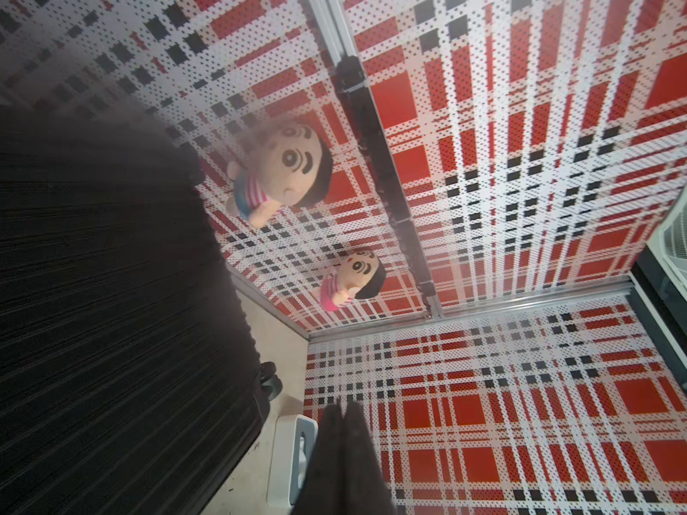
Between the surface at (199, 45) and the surface at (563, 107), how far is it?
1: 7.2 cm
2: 50.2 cm
3: 13.8 cm
4: 26.3 cm
2
The surface at (565, 383) — depth?
1: 121.0 cm
2: 75.8 cm
2
Find the distance between the surface at (474, 250) and the camera.
1: 68.2 cm
2: 36.1 cm
1
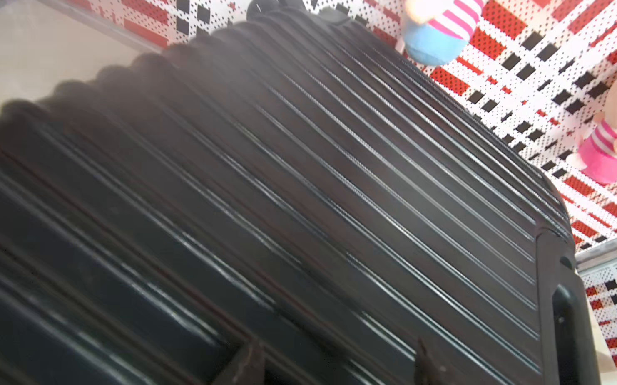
Between the surface at (255, 97) and the surface at (44, 288), how far is it?
1: 11.2 cm
2: 7.2 cm
1
The surface at (300, 194) — depth?
1: 13.7 cm
2: 3.2 cm
3: 6.6 cm
4: 28.5 cm
1
Find the distance between the surface at (44, 288) and the camera.
1: 41.2 cm
2: 8.6 cm
3: 90.1 cm
4: 18.8 cm
2
